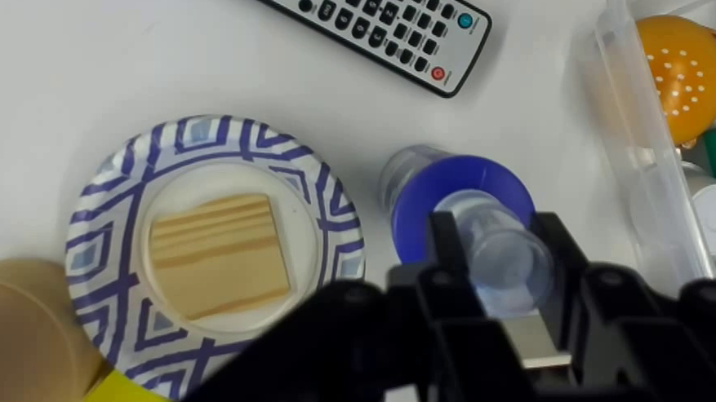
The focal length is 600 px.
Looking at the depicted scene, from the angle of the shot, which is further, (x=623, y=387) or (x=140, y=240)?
(x=140, y=240)

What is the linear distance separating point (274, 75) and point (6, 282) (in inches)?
6.71

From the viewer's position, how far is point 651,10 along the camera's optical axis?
338mm

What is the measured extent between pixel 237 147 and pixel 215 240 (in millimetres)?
56

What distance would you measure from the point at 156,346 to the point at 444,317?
0.833 ft

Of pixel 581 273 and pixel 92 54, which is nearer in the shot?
pixel 581 273

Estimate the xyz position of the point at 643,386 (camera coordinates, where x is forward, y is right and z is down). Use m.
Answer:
(0.088, 0.043, 0.028)

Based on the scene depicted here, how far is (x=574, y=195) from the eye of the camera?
13.91 inches

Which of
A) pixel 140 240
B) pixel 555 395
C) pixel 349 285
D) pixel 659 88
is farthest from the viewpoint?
pixel 140 240

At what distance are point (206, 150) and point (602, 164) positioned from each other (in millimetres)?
228

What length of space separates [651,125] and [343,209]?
0.489 ft

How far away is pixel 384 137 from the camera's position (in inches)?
13.56

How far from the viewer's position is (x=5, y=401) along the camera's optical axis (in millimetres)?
247

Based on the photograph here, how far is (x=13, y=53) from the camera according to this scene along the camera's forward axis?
33.0 centimetres

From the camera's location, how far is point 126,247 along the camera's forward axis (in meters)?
0.328

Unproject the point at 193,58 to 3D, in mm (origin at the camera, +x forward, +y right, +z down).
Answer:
(334, -91, -79)

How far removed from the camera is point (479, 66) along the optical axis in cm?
34.2

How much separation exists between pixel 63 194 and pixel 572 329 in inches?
11.76

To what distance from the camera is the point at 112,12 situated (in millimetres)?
330

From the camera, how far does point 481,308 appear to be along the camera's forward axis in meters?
0.116

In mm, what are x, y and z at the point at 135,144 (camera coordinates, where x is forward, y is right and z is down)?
(301, -110, -28)

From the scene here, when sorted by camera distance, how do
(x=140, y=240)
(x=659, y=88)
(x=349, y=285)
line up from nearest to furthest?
(x=349, y=285), (x=659, y=88), (x=140, y=240)
